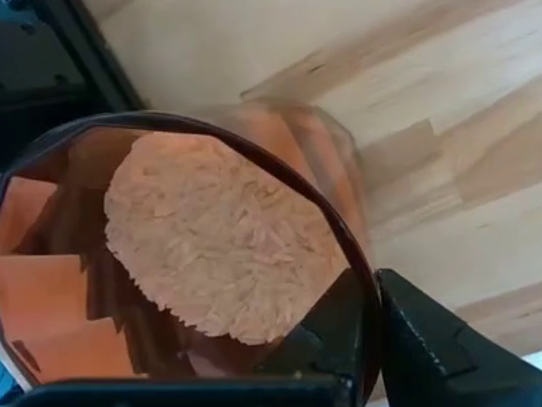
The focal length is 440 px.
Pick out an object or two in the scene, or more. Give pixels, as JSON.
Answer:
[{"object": "small orange cup", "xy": [165, 255]}]

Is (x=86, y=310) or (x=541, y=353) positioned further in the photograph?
(x=541, y=353)

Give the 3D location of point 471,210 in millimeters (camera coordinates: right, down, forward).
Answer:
(84, 3, 172)

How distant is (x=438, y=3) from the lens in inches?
5.96

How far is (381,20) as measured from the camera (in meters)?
0.159

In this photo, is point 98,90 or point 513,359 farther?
point 98,90

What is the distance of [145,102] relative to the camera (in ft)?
0.666

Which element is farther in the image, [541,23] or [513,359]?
[541,23]

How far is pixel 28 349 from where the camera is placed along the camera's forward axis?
0.129 metres

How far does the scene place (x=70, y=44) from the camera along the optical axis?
0.187 meters

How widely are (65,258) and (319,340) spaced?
96mm

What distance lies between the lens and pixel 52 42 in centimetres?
17.6

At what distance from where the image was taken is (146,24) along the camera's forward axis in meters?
0.190

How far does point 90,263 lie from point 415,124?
12.5 centimetres

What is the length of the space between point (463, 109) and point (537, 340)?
0.367ft

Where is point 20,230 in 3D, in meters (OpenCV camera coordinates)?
(-0.069, 0.008, 0.130)

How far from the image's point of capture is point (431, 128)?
16.6 cm

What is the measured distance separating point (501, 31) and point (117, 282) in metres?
0.155
